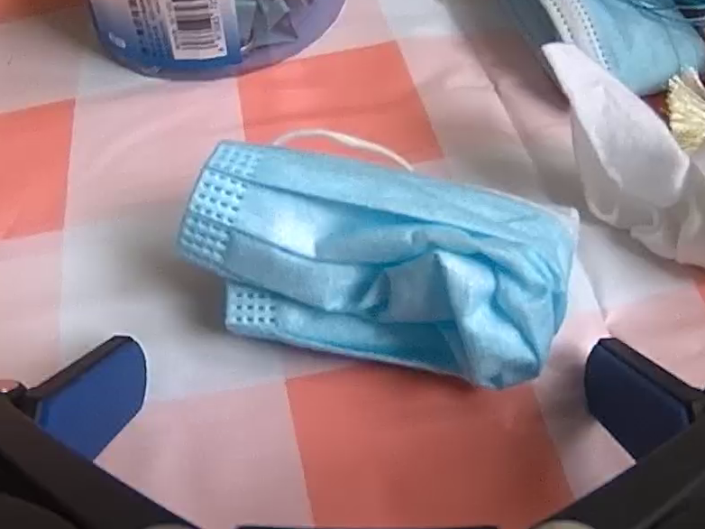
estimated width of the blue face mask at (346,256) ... 4.2 centimetres
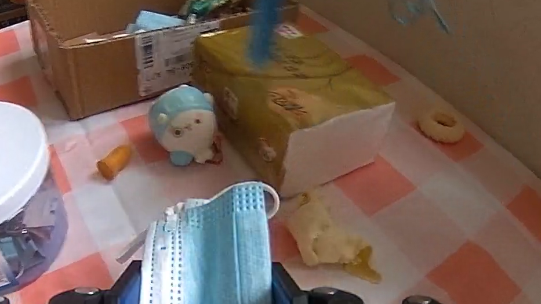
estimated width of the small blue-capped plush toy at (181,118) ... 4.5 centimetres
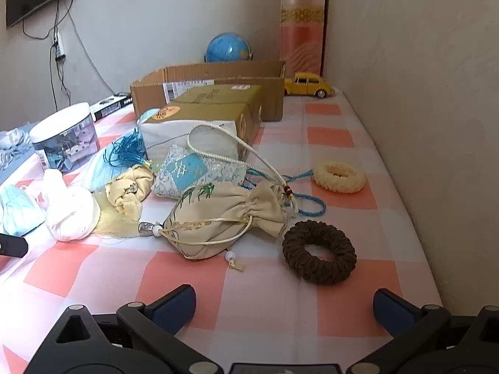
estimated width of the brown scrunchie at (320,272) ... 4.7 centimetres
